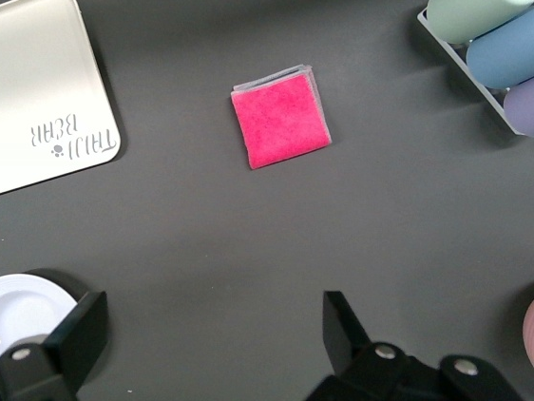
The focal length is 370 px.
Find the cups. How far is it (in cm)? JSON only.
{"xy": [487, 10], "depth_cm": 38.3}
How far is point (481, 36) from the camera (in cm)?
44.0
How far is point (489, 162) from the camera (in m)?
0.522
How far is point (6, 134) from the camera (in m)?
0.580
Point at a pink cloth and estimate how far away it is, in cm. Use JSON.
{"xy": [282, 115], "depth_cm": 52.3}
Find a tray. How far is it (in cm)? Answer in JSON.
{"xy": [2, 87], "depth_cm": 57.0}
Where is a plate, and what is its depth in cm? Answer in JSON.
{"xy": [11, 315], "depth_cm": 61.6}
